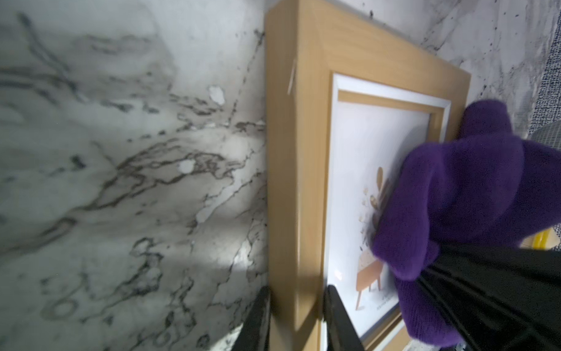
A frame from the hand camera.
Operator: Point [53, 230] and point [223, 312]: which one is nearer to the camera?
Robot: point [53, 230]
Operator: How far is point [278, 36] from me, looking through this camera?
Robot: 65 mm
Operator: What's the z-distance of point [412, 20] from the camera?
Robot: 107 mm
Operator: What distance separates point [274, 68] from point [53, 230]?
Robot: 72 mm
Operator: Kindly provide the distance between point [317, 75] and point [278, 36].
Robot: 17 mm
